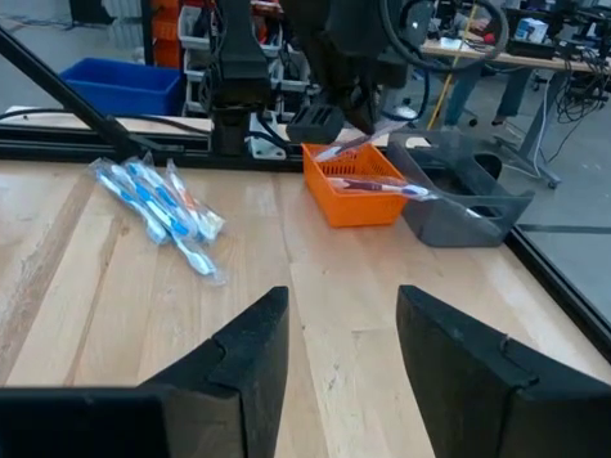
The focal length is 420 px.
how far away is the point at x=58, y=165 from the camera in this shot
about 0.557 metres
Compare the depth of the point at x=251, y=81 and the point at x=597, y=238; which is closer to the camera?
the point at x=251, y=81
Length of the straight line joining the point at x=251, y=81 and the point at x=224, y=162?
about 0.129 metres
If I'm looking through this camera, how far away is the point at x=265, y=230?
about 0.504 metres
